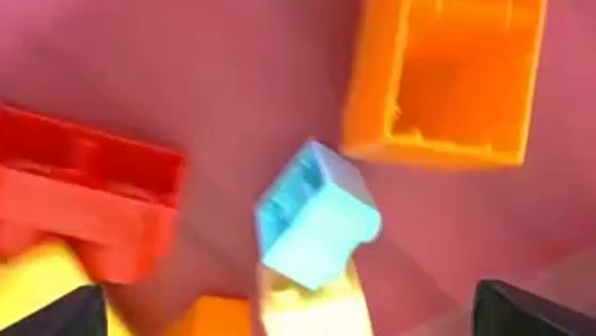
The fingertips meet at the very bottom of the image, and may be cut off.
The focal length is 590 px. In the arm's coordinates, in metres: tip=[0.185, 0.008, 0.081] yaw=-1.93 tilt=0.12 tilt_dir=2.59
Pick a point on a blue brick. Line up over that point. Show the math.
Blue brick: pixel (316, 216)
Spot straight below the gripper: (288, 142)
Error right in the image ≈ 0.007 m
Error up in the image ≈ -0.009 m
Image right, in the arm's axes = (cos(yaw), sin(yaw)) = (cos(-1.93), sin(-1.93)) = (-0.352, -0.936)
Image up, in the arm's axes = (-sin(yaw), cos(yaw)) = (0.936, -0.352)
Move = error right · image right + error up · image up = 0.007 · (-0.352, -0.936) + (-0.009) · (0.936, -0.352) = (-0.011, -0.003) m
New position = tip + move = (0.185, 0.008) + (-0.011, -0.003) = (0.174, 0.005) m
Length of the move = √((-0.011)² + (-0.003)²) = 0.011 m
Lined up already (within 0.02 m)? 0.011 < 0.02, so yes
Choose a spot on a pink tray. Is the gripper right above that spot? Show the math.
Pink tray: pixel (166, 31)
Spot straight below the gripper: (288, 142)
Error right in the image ≈ -0.038 m
Error up in the image ≈ 0.036 m
Image right, in the arm's axes = (cos(yaw), sin(yaw)) = (cos(-1.93), sin(-1.93)) = (-0.352, -0.936)
Image up, in the arm's axes = (-sin(yaw), cos(yaw)) = (0.936, -0.352)
Move = error right · image right + error up · image up = -0.038 · (-0.352, -0.936) + 0.036 · (0.936, -0.352) = (0.047, 0.023) m
New position = tip + move = (0.185, 0.008) + (0.047, 0.023) = (0.232, 0.031) m
Length of the move = √(0.047² + 0.023²) = 0.052 m
Lined up (within 0.02 m)? 0.052 ≥ 0.02, so no
